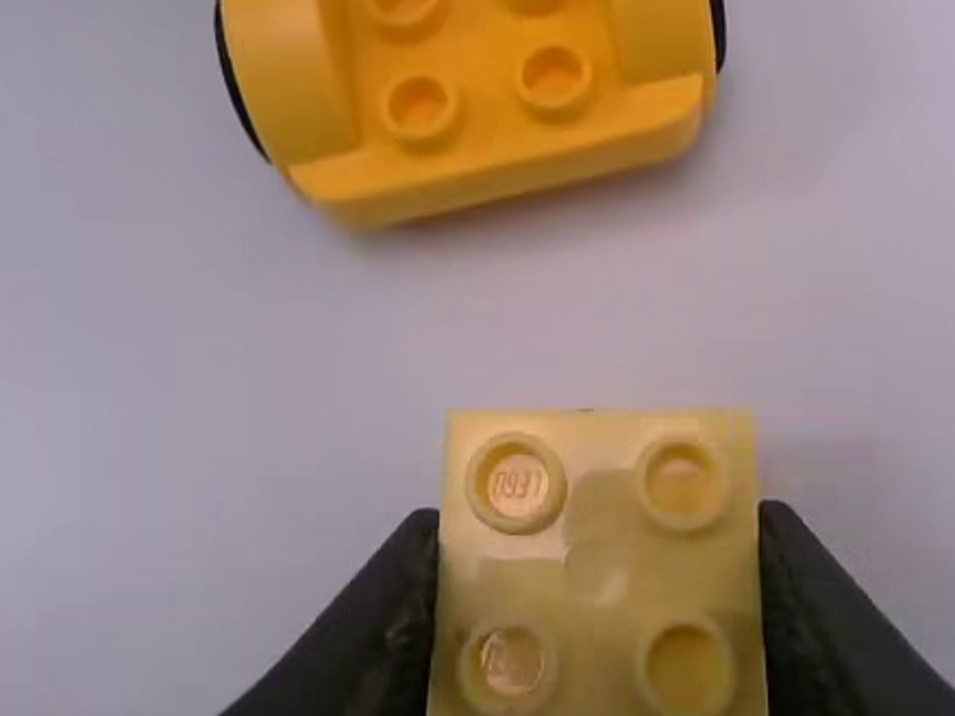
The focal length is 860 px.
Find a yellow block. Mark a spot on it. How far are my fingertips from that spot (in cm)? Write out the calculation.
Where the fingertips would meet: pixel (602, 556), depth ≈ 9.5 cm
Yellow block: pixel (601, 623), depth ≈ 8.1 cm
Forward = object depth - fingertip depth = 8.1 - 9.5 = -1.4 cm
Right of the fingertips ≈ 0.0 cm
Down from the fingertips ≈ 0.1 cm
Distance = √(forward² + right² + down²) = √((-1.4)² + 0.0² + 0.1²) = 1.4 cm
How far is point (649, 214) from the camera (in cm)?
11.8
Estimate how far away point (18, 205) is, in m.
0.13
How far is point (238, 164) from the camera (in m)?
0.13
